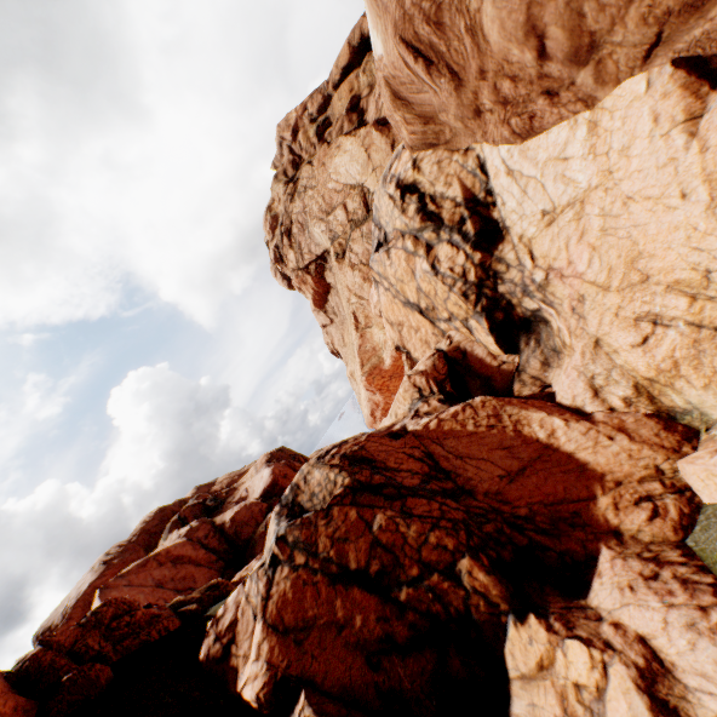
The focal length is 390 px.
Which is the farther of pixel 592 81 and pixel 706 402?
pixel 592 81

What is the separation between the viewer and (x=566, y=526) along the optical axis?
6996 millimetres

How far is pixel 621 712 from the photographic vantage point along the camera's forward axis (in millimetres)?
4371

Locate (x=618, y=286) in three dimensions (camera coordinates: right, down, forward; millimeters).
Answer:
(5754, -1600, 8528)

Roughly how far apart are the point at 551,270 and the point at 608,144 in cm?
301

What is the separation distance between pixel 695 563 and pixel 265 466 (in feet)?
180

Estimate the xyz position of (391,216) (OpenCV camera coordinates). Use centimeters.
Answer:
(131, -559, 1514)

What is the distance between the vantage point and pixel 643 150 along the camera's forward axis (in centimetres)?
789

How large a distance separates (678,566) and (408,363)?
12850 mm

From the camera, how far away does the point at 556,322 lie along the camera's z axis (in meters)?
10.7

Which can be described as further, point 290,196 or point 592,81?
point 290,196

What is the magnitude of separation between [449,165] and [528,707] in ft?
45.8

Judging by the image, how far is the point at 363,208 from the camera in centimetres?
2688

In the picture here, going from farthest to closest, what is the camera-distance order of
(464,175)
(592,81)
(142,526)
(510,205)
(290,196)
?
1. (142,526)
2. (290,196)
3. (464,175)
4. (510,205)
5. (592,81)

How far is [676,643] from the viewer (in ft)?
14.8

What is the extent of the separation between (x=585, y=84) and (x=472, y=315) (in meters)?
6.28

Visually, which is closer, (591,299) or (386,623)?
(386,623)

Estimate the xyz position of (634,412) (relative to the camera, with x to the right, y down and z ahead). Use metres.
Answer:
(5.73, 1.11, 8.02)

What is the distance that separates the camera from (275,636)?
7.40 meters

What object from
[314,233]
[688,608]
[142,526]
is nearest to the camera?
[688,608]

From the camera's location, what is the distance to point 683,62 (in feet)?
24.1

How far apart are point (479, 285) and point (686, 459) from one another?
7.13 metres

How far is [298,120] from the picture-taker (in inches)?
1348
